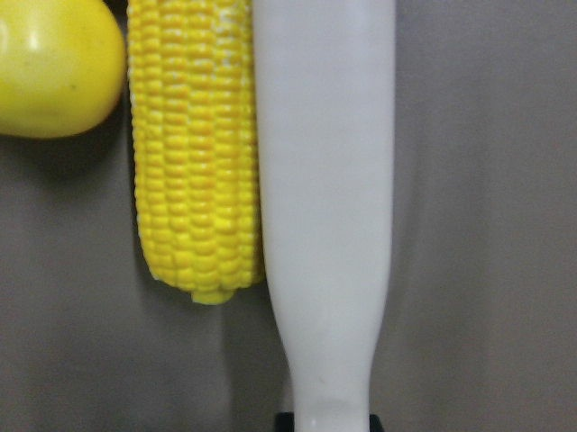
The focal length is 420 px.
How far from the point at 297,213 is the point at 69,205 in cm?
11.4

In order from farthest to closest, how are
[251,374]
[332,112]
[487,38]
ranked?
[251,374] > [487,38] > [332,112]

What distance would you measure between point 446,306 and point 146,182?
14.8 centimetres

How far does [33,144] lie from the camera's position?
17.0cm

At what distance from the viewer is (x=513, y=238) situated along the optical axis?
7.66 inches

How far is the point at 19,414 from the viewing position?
0.197 metres

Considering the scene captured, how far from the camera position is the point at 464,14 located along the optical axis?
0.561ft

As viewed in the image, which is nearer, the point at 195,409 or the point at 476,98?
the point at 476,98

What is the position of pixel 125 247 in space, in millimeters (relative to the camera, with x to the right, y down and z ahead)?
(-72, 15, 183)

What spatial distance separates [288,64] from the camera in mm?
108

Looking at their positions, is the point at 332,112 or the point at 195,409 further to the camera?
the point at 195,409

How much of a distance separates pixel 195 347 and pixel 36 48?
13.7 centimetres

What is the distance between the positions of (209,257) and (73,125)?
0.065m

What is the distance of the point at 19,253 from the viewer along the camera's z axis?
18.0cm

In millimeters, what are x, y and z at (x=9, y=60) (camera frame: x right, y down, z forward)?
(-83, -46, 123)

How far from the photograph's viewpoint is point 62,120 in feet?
0.454

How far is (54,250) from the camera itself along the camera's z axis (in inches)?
7.12

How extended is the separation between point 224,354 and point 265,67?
13.8 centimetres

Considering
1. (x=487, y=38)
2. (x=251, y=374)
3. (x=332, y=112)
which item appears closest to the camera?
(x=332, y=112)

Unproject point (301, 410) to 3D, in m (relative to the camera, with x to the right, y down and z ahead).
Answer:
(0.004, 0.058, 0.124)

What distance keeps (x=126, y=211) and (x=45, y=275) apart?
0.047 m

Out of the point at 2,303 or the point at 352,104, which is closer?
the point at 352,104

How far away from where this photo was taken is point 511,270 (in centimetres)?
19.8
